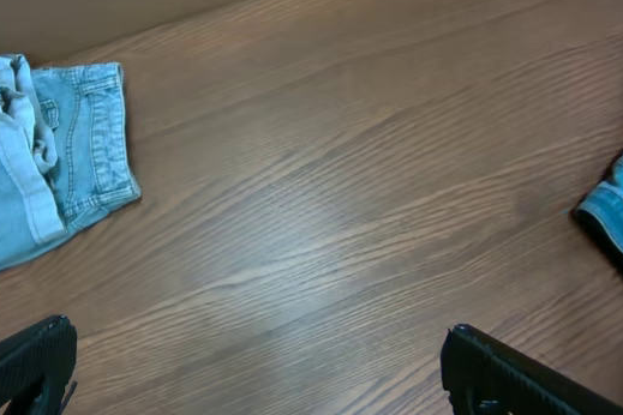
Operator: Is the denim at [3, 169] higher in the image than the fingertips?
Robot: Yes
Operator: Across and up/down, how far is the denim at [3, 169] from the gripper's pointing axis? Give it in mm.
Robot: Left by 281 millimeters, then down by 83 millimeters
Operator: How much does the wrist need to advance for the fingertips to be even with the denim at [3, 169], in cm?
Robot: 32.1 centimeters
